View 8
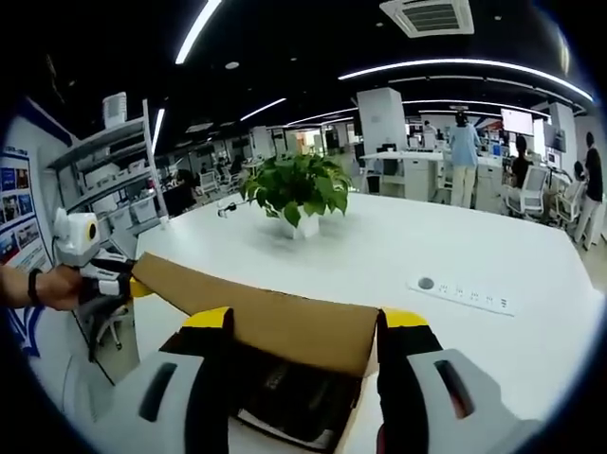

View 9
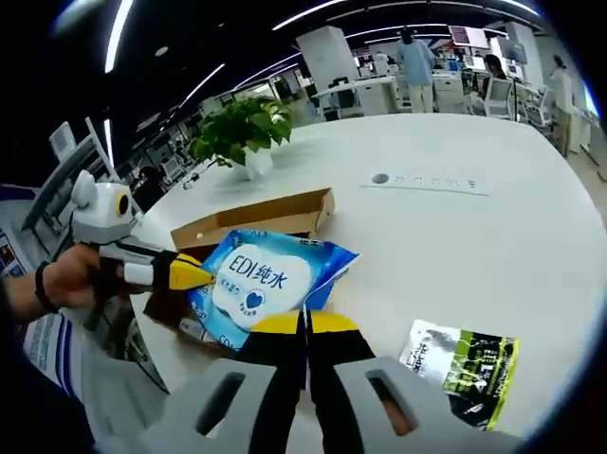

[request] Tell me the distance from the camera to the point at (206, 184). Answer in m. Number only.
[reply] 0.94
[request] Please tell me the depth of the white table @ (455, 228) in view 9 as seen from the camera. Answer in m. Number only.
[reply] 0.25
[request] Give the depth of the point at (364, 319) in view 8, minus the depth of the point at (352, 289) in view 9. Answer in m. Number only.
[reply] -0.16
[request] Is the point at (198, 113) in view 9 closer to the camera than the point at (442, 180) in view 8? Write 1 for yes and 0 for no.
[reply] 0
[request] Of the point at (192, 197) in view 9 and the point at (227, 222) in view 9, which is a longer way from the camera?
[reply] point at (192, 197) in view 9
